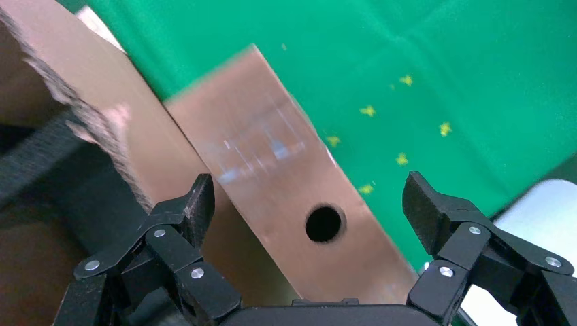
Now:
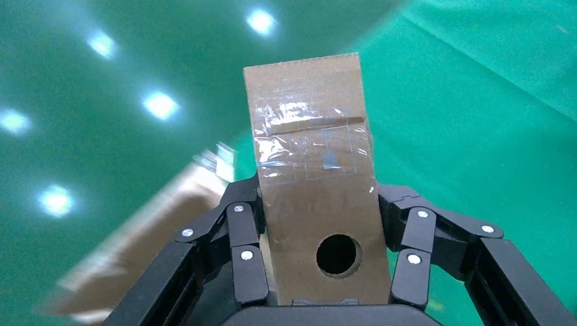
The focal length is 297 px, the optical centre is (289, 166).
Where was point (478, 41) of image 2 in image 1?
out of view
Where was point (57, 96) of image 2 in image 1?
out of view
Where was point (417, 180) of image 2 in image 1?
[383, 46]
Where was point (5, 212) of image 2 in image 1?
out of view
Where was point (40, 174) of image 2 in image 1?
out of view
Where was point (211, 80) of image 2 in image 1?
out of view
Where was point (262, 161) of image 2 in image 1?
moved
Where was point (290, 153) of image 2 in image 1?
moved
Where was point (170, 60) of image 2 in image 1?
out of view
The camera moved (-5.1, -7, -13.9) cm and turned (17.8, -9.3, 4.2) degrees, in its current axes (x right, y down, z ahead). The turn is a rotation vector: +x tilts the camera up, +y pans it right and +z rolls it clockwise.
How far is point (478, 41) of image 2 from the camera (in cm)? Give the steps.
Match in image 1: out of view, so can't triangulate
Depth by eye ~ 57.5 cm
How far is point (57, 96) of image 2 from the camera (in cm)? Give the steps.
Match in image 1: out of view, so can't triangulate
Depth by eye ~ 62.8 cm
